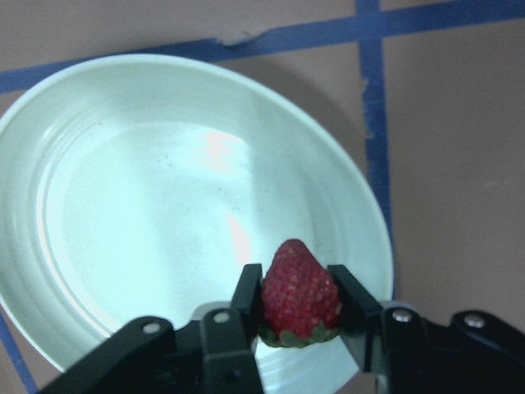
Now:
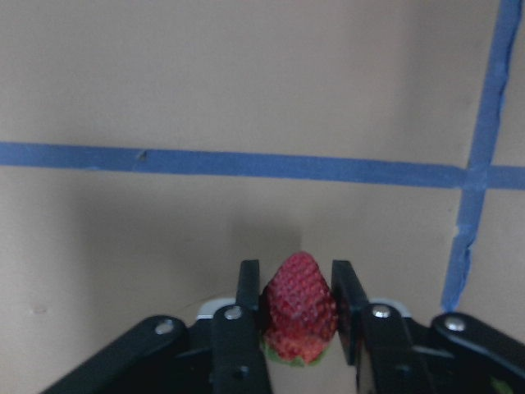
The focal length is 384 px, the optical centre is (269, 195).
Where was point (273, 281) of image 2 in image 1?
moved
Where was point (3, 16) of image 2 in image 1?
out of view
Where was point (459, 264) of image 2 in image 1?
out of view
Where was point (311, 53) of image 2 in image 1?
out of view
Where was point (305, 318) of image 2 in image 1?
moved
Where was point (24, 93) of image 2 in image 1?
out of view
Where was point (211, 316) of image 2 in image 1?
on the gripper
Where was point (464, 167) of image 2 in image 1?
out of view
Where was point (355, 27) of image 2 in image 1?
out of view
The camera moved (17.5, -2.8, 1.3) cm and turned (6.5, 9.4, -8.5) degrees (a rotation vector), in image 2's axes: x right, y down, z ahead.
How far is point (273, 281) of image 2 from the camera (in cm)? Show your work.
Same point in image 1: it moved, so can't triangulate
Estimated depth: about 14.9 cm
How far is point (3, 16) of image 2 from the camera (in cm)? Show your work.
Same point in image 1: out of view, so can't triangulate
Estimated depth: about 14.4 cm
